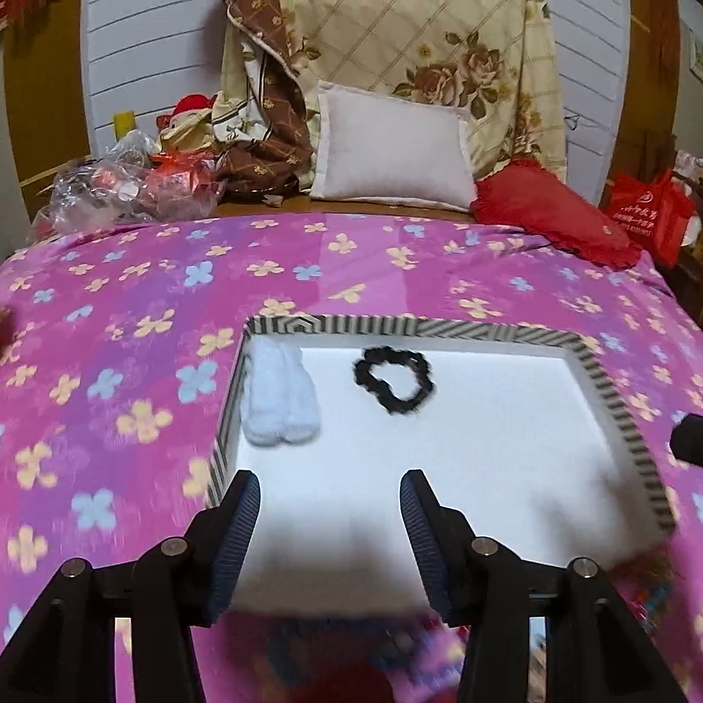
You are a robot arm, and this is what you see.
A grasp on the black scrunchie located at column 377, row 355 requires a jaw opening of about 64 millimetres.
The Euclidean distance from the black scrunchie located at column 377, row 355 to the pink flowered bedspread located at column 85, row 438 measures 256 millimetres.
